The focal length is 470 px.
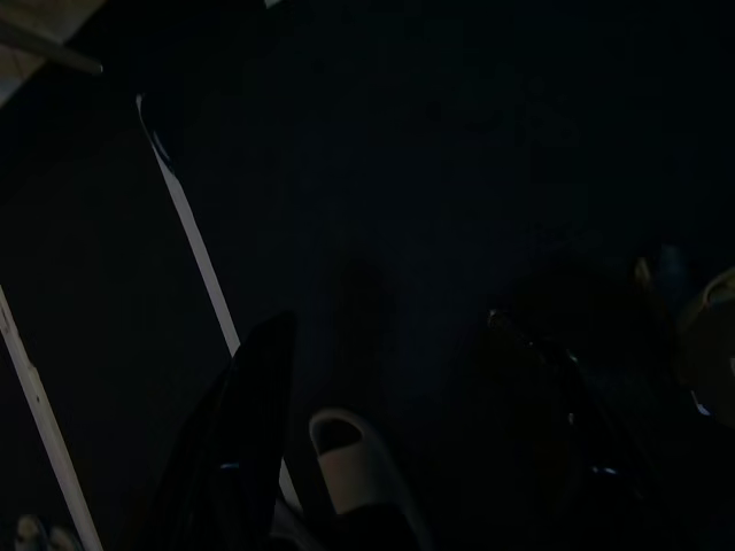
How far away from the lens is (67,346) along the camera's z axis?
34.93 inches

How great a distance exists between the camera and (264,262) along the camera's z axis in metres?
0.68

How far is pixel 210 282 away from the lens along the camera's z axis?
2.379 ft

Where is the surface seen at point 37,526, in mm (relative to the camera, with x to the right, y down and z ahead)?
(-741, 560, 1038)

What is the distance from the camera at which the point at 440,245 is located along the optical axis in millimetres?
584

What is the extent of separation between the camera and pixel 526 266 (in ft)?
1.81

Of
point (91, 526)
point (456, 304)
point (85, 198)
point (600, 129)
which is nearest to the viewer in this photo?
point (600, 129)

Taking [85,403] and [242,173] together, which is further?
[85,403]

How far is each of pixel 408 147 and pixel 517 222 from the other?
160 millimetres

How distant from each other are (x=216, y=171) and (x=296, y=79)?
181 millimetres

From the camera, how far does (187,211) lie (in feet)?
2.35

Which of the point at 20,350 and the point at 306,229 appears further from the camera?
the point at 20,350

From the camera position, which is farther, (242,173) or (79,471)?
(79,471)

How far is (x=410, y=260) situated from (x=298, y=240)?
163 millimetres

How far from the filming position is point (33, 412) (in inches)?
37.67

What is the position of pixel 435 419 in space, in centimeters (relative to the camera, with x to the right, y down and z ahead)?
(8.5, 19.1, 61.5)

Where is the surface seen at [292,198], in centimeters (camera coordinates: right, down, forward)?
(-10.9, -10.5, 64.5)

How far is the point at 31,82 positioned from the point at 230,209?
476mm

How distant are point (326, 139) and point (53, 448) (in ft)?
2.88

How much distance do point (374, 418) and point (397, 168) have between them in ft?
1.11

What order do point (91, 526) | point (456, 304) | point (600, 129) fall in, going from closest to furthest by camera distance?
point (600, 129)
point (456, 304)
point (91, 526)

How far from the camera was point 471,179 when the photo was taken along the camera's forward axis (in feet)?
1.83

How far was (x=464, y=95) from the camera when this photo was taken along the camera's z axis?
1.790 ft
